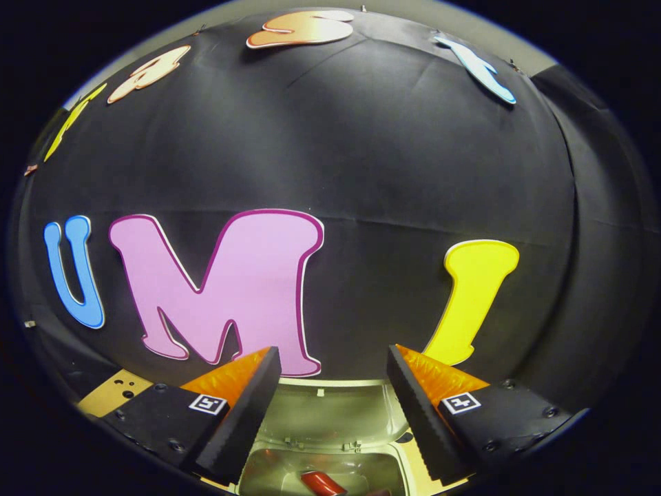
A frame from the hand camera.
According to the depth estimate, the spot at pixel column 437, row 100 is 0.229 metres from the camera.
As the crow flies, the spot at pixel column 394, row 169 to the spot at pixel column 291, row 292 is 0.211 metres.
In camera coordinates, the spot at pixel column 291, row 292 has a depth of 0.264 metres.
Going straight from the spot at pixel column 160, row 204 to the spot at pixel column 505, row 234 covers 0.510 metres.
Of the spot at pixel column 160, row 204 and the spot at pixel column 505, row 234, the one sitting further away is the spot at pixel column 505, row 234.
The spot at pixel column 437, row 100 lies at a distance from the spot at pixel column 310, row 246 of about 0.313 metres.
